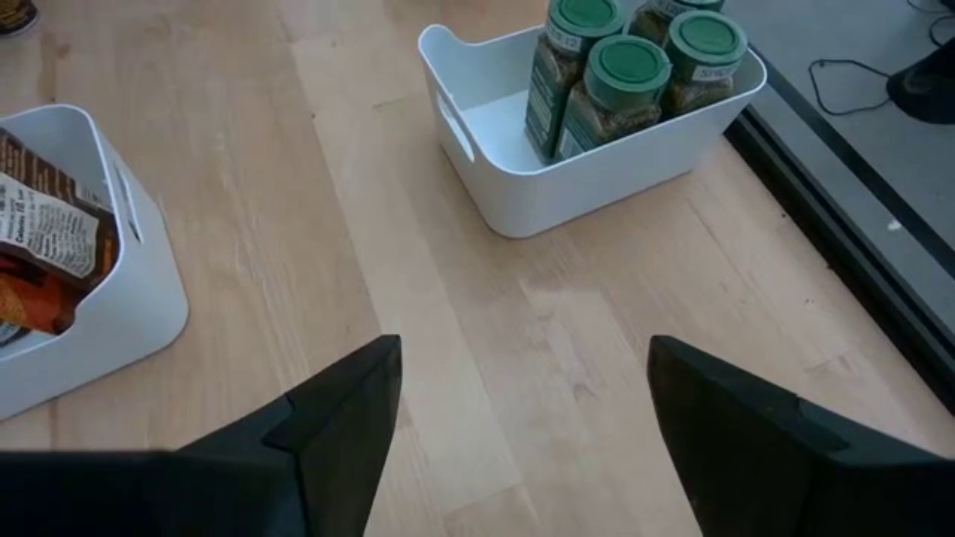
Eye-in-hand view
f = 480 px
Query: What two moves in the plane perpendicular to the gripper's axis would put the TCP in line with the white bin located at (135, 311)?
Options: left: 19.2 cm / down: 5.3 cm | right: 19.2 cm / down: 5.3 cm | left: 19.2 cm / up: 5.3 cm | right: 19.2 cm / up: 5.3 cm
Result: left: 19.2 cm / down: 5.3 cm
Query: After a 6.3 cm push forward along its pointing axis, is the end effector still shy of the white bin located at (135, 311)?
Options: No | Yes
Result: Yes
